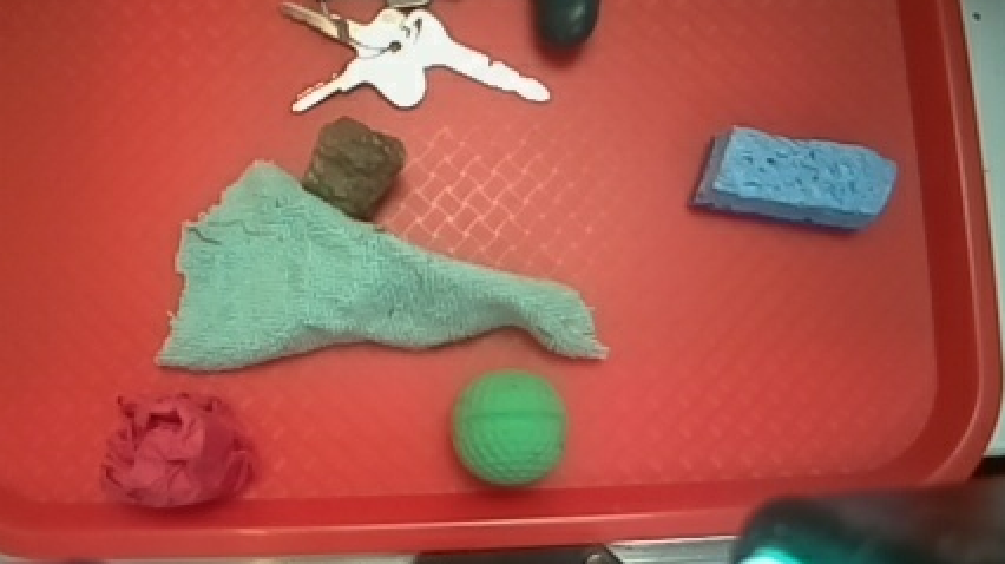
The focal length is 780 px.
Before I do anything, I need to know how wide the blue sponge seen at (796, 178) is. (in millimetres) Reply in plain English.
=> The blue sponge seen at (796, 178) is roughly 35mm across.
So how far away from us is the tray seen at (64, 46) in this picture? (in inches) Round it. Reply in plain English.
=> The tray seen at (64, 46) has a depth from the camera of 13in.
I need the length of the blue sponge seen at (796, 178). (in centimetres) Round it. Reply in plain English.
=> The object referred to as the blue sponge seen at (796, 178) is roughly 8cm long.
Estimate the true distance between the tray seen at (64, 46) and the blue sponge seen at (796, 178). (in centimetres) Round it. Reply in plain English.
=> The blue sponge seen at (796, 178) lies at a distance from the tray seen at (64, 46) of about 32cm.
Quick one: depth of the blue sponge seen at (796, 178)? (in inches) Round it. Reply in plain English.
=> From the viewpoint of this photo, the blue sponge seen at (796, 178) is 13in away.
